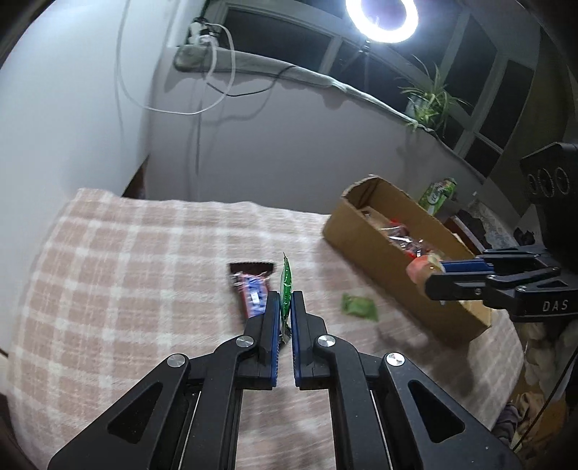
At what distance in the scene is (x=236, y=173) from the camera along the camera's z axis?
656 mm

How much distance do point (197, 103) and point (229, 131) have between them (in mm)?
126

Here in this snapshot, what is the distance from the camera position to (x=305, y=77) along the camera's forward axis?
0.474 meters

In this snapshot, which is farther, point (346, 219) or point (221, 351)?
point (346, 219)

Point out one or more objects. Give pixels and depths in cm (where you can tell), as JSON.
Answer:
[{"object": "cardboard box", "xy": [375, 253], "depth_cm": 23.0}, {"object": "ring light", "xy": [380, 14]}, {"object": "checked bench", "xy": [108, 282], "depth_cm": 14.4}, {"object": "chocolate bar", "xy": [250, 289], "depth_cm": 17.4}, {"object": "flat green foil sachet", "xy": [285, 285], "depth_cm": 12.5}]

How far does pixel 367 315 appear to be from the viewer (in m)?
0.212

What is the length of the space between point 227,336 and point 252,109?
56.7 cm

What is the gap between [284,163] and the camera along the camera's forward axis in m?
0.664

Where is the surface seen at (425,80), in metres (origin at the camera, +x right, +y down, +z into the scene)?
(1.049, -1.193, 1.073)

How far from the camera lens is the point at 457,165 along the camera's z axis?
781 millimetres

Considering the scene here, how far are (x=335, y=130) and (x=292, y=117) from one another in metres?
0.142

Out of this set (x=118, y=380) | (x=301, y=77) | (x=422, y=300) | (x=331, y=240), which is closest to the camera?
(x=118, y=380)

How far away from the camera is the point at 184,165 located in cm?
59.8

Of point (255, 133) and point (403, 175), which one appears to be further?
point (403, 175)

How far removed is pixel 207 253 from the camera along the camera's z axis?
0.206m

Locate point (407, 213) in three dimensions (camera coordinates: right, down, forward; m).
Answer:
(0.210, -0.046, 0.339)

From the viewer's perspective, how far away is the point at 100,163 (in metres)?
0.262

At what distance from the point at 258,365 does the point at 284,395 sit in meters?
0.094
